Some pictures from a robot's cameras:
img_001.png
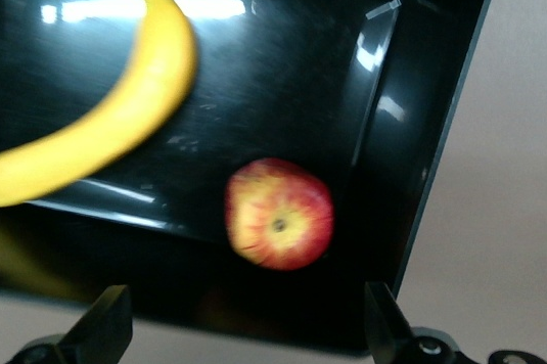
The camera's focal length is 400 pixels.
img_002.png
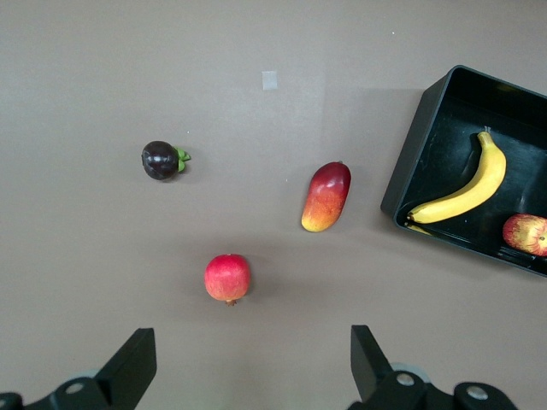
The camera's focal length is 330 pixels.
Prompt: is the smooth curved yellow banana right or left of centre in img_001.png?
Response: left

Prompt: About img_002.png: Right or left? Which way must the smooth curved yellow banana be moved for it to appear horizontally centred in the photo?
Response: left

